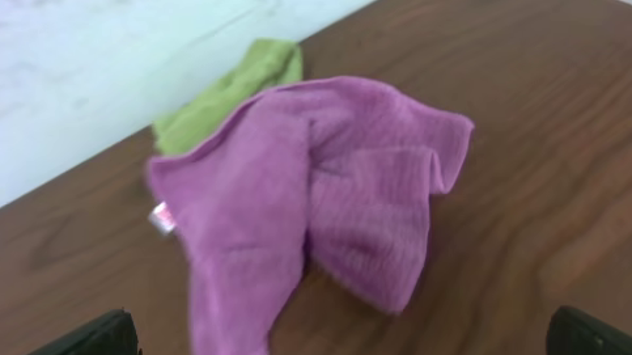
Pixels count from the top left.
The gripper is, relative to the lime-green cloth near 268,68 in this image, on the right.
Vertical direction in the photo, the lime-green cloth near 268,68 to the purple cloth near 327,160: down.
